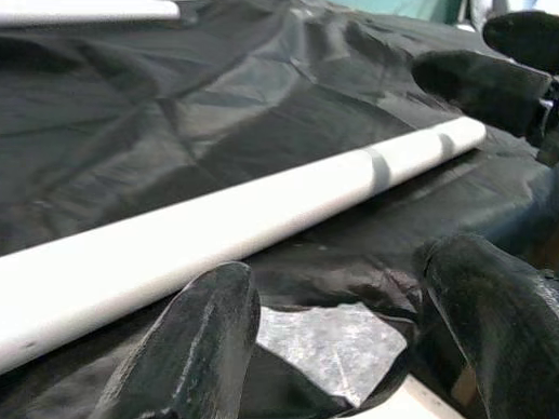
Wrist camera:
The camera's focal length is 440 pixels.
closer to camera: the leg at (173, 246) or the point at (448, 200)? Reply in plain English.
The leg at (173, 246), by the look of it.
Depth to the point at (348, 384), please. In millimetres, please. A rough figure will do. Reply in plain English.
Looks like 165 mm.
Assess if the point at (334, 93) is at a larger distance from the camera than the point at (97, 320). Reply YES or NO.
YES
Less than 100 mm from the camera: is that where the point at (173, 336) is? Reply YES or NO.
YES
